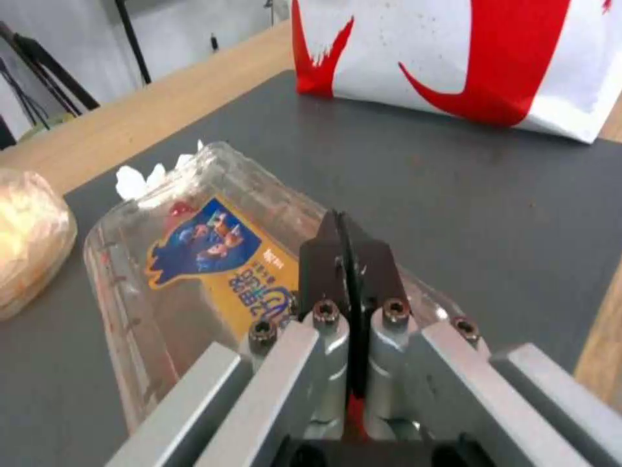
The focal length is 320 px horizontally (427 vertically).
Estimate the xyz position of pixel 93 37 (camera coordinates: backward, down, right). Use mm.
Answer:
(-2404, -1140, -1667)

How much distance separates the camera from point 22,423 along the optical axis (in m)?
0.155

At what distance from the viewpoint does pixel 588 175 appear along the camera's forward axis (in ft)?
0.619

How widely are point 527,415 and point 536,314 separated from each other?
9.7cm

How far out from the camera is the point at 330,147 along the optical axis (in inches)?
10.68

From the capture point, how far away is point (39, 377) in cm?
17.1

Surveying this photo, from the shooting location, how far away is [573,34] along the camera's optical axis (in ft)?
0.590

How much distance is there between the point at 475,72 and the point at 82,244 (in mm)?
310

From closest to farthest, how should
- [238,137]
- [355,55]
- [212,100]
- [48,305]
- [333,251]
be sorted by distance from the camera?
[333,251], [48,305], [355,55], [238,137], [212,100]

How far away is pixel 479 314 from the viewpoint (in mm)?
144

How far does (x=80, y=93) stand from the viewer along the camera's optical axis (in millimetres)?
1813

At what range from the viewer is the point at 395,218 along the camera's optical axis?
0.645ft

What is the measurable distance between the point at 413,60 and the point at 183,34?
3244mm

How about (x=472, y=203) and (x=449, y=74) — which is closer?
(x=472, y=203)

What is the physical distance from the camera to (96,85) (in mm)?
2492

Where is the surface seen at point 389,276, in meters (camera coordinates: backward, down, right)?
(-0.109, 0.011, 0.028)

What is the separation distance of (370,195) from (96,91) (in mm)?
3005

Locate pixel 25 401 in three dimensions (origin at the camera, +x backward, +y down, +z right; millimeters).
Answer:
(-163, 65, -148)

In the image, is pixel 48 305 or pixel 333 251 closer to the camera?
pixel 333 251

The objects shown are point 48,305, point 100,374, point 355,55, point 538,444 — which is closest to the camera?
point 538,444

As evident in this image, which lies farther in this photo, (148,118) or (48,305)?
(148,118)

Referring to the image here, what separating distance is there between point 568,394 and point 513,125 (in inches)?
8.20

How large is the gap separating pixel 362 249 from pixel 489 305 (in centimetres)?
7.1
